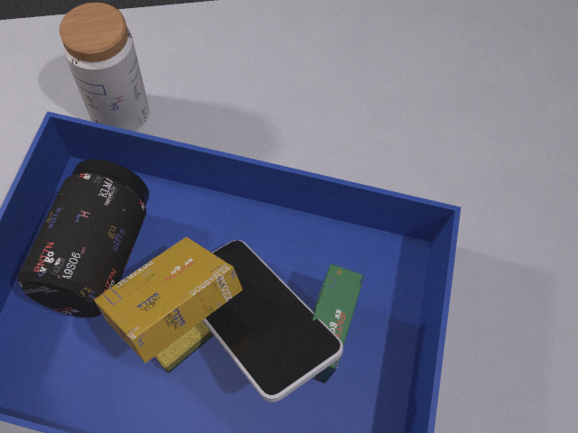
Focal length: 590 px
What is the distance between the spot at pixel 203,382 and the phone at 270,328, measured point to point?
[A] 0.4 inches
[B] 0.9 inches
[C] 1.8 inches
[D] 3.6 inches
D

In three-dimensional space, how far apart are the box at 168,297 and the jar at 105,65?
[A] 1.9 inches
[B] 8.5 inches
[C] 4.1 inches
B

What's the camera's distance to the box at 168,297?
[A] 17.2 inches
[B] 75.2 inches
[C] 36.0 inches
A

